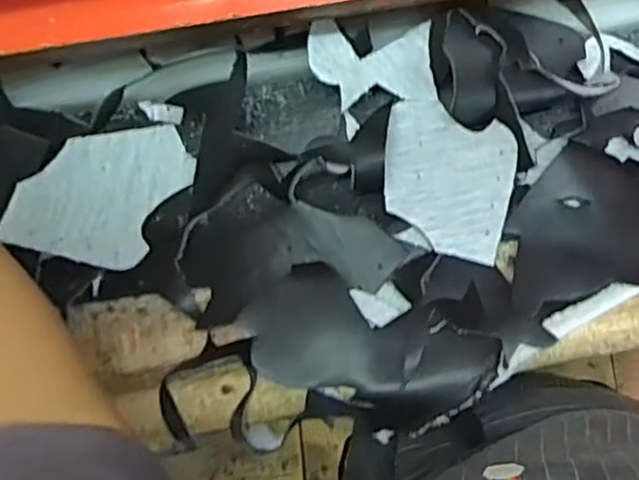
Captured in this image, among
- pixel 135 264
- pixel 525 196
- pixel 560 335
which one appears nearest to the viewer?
pixel 560 335

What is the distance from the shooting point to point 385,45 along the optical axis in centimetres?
44.6

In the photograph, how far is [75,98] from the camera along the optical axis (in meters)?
0.497

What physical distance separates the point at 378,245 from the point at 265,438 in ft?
0.465

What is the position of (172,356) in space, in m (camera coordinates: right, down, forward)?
(-0.095, 0.077, 0.483)

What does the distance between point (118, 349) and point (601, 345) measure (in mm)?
325

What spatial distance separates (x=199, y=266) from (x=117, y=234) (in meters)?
0.065

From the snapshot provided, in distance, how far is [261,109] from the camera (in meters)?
0.500

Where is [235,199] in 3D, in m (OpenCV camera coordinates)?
(-0.058, -0.031, 0.497)

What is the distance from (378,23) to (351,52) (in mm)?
29

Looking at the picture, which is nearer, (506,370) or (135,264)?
(506,370)

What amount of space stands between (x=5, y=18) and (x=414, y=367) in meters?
0.323

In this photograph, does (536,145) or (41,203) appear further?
(41,203)

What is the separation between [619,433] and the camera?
1.099ft

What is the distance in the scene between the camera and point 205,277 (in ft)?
1.576

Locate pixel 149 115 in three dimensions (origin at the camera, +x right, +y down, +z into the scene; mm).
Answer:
(-122, -94, 512)

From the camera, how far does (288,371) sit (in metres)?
0.420

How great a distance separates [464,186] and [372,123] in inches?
3.13

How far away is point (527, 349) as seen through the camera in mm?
404

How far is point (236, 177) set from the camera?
19.52 inches

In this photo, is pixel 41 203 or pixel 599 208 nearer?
pixel 599 208

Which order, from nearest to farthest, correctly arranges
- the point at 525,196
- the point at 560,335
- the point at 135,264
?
the point at 560,335 < the point at 525,196 < the point at 135,264

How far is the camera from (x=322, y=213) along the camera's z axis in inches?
18.21
